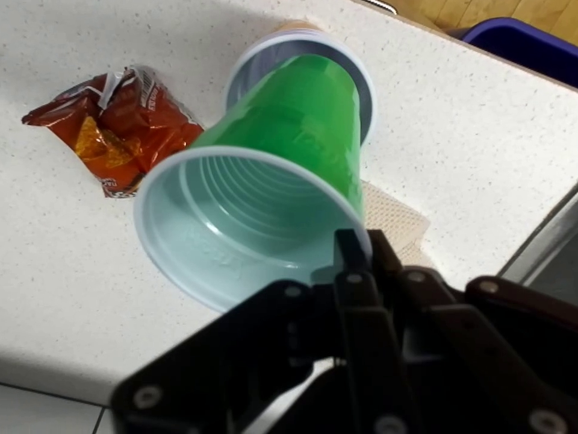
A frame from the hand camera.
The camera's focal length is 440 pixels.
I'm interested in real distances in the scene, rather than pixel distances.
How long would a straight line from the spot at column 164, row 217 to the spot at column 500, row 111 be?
33.5 centimetres.
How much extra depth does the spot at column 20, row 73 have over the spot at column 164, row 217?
20.9 centimetres.
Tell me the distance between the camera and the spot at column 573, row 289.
51.0 centimetres.
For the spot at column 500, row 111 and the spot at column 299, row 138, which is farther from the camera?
The spot at column 500, row 111.
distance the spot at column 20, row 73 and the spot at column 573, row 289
61.1 centimetres.
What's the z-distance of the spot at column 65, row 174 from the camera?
44.3 centimetres.
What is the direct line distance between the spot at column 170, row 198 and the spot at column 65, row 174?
32.1 centimetres.
